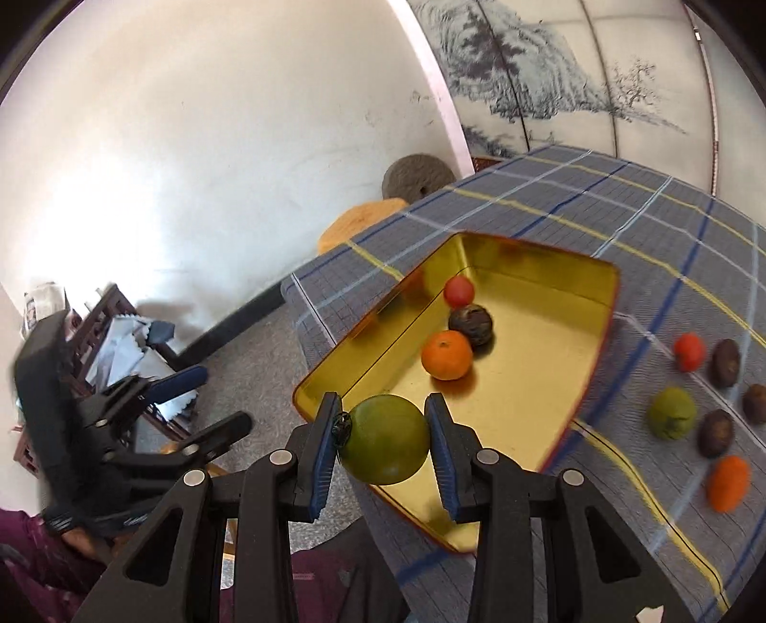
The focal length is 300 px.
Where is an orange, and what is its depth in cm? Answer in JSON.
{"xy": [445, 355], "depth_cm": 21.3}
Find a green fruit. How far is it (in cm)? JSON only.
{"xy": [387, 446], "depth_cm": 9.4}
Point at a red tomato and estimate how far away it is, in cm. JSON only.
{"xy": [458, 288], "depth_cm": 26.3}
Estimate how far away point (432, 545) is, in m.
0.148
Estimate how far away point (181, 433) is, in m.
1.155
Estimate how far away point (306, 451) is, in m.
0.079
